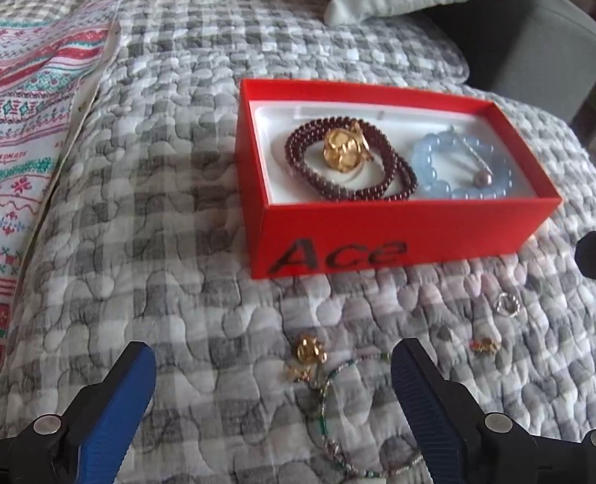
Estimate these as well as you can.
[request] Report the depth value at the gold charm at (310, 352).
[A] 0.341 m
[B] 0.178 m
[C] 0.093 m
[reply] [B] 0.178 m
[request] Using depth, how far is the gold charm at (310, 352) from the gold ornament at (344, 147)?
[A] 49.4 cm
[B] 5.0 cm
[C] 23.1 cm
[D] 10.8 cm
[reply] [D] 10.8 cm
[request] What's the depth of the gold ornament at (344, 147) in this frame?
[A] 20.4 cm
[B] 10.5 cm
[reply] [A] 20.4 cm
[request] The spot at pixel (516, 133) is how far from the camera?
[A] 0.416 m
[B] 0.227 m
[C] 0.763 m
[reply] [B] 0.227 m
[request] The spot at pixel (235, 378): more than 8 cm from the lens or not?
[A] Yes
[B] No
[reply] [A] Yes
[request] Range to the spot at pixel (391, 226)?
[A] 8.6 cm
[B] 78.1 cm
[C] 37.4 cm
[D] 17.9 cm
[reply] [D] 17.9 cm
